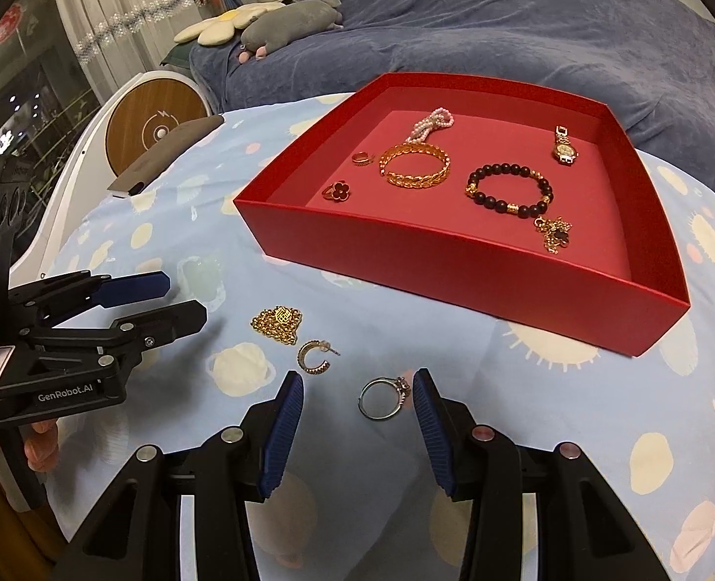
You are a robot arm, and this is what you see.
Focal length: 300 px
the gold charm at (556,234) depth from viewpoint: 0.156 meters
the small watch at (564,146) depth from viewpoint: 0.199 meters
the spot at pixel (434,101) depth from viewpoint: 0.272 meters
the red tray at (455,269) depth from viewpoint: 0.127 meters
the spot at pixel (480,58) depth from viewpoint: 0.521 meters
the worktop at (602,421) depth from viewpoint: 0.097 meters
